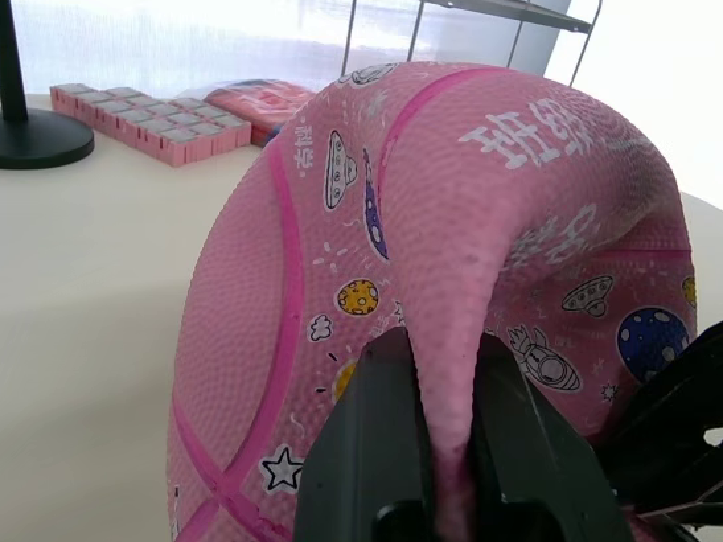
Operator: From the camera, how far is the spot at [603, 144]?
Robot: 9.5 cm
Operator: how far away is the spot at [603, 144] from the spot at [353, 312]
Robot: 5.7 cm
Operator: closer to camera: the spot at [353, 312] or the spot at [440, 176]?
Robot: The spot at [440, 176]
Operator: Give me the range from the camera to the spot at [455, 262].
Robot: 6.7 cm
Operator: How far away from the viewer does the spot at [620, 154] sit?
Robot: 9.9 cm
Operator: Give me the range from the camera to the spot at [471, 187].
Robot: 7.2 cm
